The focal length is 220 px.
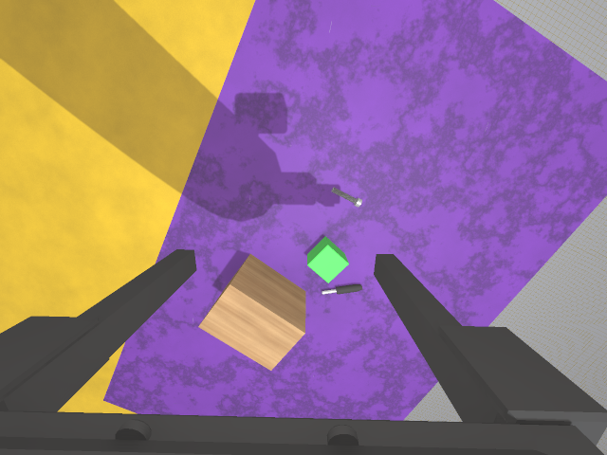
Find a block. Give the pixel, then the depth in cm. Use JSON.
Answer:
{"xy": [258, 314], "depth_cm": 20.5}

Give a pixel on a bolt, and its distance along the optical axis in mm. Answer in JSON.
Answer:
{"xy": [347, 197], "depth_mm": 241}

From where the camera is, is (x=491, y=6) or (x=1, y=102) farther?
(x=1, y=102)

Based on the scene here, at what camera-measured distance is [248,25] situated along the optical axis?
0.680 ft

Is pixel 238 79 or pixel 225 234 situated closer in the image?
pixel 238 79

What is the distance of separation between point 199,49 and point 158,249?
0.22 metres

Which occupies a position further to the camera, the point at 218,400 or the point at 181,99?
the point at 218,400

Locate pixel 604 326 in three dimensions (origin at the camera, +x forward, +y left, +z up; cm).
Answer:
(118.2, -160.5, -52.8)

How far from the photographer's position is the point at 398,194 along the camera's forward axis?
0.25 m

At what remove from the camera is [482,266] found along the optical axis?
0.873ft

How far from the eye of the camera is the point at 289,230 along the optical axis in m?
0.26

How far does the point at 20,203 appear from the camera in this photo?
0.26 m

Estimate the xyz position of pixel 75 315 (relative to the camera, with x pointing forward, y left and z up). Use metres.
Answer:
(0.297, 0.306, -0.118)

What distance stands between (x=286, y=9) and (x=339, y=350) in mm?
386

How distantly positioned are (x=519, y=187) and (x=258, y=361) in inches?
13.03

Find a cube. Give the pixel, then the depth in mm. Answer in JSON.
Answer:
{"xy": [326, 260], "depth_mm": 234}

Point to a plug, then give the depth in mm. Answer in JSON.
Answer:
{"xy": [344, 289], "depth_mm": 268}

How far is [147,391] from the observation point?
1.080 ft

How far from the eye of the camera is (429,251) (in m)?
0.26

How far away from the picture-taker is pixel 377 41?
0.684 feet

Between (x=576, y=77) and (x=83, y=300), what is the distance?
23.85 inches
